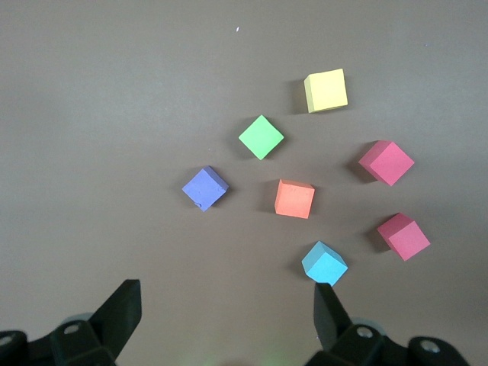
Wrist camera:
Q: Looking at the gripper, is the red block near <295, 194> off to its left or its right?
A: right
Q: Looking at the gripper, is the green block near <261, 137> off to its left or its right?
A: right
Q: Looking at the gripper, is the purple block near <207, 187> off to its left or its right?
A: left
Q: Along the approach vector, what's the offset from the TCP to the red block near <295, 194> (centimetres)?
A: 39.9cm
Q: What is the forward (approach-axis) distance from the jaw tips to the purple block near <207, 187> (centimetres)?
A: 40.4cm
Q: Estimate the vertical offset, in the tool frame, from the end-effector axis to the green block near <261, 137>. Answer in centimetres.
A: up: 11.8cm
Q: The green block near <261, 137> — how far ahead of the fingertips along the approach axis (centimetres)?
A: 38.9cm
